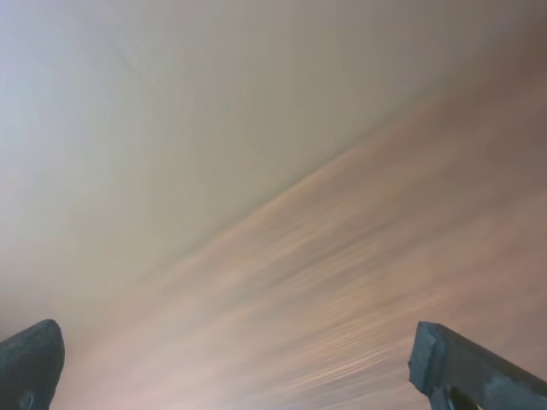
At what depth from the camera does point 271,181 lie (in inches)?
26.04

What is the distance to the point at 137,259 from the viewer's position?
0.759 metres

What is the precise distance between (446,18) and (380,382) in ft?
1.604

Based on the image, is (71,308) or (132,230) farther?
(71,308)

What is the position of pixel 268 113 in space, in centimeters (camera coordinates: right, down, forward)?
(-1.0, -14.9, 60.1)

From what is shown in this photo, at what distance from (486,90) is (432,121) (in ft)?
0.220

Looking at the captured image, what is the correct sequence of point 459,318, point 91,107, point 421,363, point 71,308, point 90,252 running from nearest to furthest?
point 421,363
point 459,318
point 91,107
point 90,252
point 71,308

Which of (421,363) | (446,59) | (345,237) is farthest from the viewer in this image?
(446,59)

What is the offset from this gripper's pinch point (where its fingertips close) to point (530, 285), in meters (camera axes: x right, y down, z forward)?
(0.180, 0.019, 0.167)

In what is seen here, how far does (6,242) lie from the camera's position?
749mm

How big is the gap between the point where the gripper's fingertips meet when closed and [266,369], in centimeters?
29.5

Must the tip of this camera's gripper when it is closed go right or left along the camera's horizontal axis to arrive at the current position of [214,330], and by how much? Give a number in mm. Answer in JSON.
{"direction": "left", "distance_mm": 69}

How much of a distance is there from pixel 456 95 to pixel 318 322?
359 mm

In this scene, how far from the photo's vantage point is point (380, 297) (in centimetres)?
33.8

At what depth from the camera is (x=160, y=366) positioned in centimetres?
49.5

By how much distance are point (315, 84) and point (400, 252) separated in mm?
320

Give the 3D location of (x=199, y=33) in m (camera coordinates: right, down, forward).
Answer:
(-0.110, -0.256, 0.542)

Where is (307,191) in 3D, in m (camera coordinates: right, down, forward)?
(0.051, -0.021, 0.592)

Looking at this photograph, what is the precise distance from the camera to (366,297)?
0.348 meters

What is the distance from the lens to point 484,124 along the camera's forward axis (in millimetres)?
422

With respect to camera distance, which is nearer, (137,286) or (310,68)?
(310,68)

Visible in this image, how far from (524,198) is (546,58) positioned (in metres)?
0.227

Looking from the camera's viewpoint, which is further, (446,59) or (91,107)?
(91,107)

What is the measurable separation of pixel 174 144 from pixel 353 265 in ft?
1.273

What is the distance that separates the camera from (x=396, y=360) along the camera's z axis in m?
0.283

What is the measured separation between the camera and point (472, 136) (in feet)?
1.389

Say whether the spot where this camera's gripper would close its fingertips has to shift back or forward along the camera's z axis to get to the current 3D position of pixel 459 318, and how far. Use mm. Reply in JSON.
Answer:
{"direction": "forward", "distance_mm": 180}
